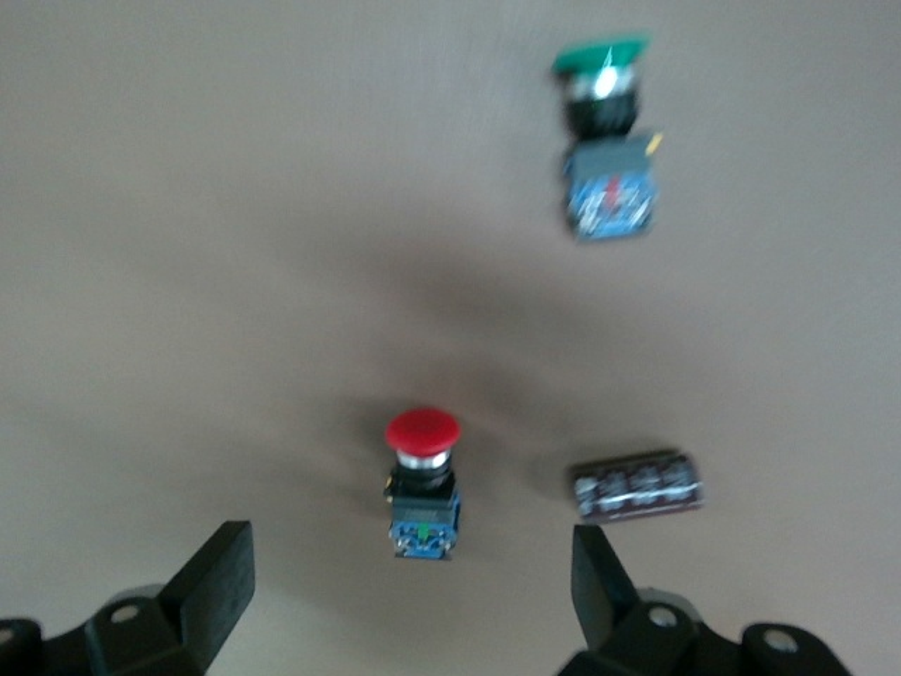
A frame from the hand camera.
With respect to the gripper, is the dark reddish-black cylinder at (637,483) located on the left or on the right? Right!
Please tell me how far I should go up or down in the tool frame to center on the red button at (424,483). Move the gripper 0.028 meters down.
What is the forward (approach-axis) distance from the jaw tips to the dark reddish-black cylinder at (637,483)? It's 0.113 meters.
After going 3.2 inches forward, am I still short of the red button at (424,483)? Yes.
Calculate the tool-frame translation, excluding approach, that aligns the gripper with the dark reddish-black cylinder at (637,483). You'd move 0.106 meters right and 0.028 meters down.
